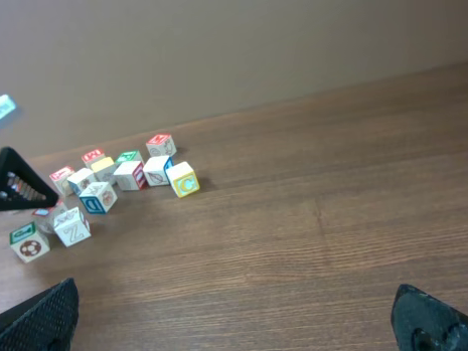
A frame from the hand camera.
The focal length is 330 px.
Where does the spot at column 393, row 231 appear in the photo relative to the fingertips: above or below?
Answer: above
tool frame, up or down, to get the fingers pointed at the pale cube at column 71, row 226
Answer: down
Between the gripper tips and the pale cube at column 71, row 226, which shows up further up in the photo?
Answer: the pale cube at column 71, row 226
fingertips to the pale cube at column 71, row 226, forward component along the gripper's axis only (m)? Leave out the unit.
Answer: 0.244
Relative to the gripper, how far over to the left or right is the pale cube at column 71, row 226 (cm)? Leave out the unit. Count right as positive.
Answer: -18.9
